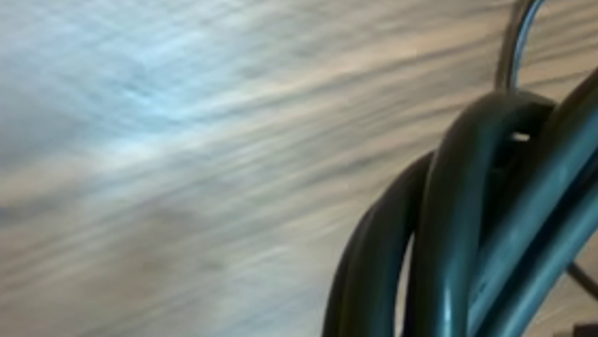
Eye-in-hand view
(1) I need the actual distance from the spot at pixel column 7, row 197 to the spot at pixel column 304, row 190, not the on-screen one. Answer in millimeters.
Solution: 93 mm
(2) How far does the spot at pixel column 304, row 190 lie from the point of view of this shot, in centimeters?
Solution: 25.2 cm
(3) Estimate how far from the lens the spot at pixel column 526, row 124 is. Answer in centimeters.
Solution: 8.4 cm
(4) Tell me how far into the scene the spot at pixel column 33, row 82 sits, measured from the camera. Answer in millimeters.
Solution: 228 mm
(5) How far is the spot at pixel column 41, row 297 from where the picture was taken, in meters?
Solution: 0.227 m
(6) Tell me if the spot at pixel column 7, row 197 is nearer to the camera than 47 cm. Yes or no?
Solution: yes
